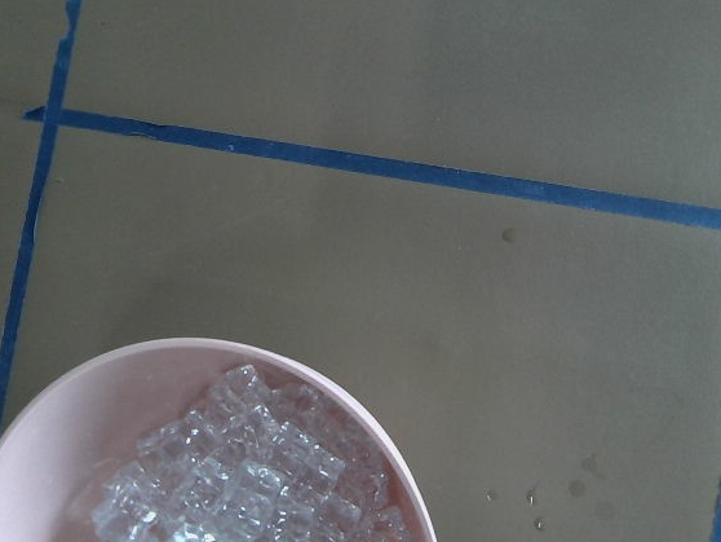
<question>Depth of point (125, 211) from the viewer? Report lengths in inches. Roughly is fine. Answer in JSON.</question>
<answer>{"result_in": 14}</answer>
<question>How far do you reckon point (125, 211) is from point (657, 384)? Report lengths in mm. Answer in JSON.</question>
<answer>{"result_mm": 305}</answer>
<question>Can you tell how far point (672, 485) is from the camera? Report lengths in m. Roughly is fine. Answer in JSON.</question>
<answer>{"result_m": 0.30}</answer>
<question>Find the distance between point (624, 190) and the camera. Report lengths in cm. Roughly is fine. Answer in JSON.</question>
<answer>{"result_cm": 30}</answer>
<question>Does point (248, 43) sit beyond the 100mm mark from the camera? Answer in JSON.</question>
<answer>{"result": true}</answer>
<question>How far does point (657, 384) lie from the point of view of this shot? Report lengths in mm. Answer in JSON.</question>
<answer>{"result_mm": 298}</answer>
